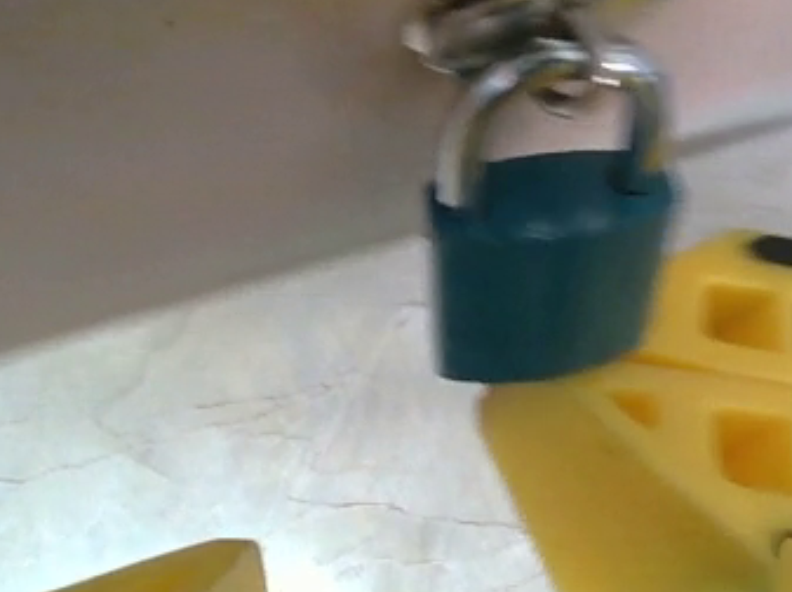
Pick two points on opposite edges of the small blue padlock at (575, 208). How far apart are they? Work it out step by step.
True size ≈ 2.5 cm
Edge pixels: (431, 216), (673, 204)
Apparent size = √((673 − 431)² + (216 − 204)²) = 242 px
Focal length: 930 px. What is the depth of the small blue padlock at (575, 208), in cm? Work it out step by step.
Depth = focal length × true size ÷ apparent size = 930 × 2.5 ÷ 242 = 9.6 cm
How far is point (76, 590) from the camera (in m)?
0.08
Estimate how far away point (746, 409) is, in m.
0.11
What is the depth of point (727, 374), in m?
0.11
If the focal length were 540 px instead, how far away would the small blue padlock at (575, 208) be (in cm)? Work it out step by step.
Depth = focal length × true size ÷ apparent size = 540 × 2.5 ÷ 242 = 5.6 cm
